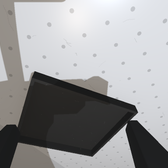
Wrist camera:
### Given the tray at x=70, y=117 and point x=96, y=60, return the one farther from the camera.
The tray at x=70, y=117 is farther.

### Check which of point x=87, y=130 and point x=90, y=48 is farther from the camera.
Point x=87, y=130 is further.

### What's the depth of point x=136, y=68 in this frame, in meters? No need to be exact.
0.19 m from the camera.

### Is distance camera to point x=3, y=21 smaller than 0.3 m? Return a boolean.
True

### I want to know how far point x=41, y=73 is from the camera. Answer in meters. No need to be exact.
About 0.18 m from the camera.

